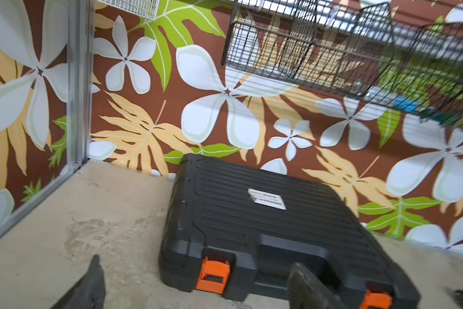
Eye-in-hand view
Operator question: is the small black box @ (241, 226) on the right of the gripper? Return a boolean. true
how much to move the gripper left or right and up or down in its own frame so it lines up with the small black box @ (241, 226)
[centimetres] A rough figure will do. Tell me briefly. It's 6 cm to the right and 16 cm down.
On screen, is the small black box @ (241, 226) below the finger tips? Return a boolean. False.
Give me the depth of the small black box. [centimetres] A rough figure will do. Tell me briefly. That's 34 cm.
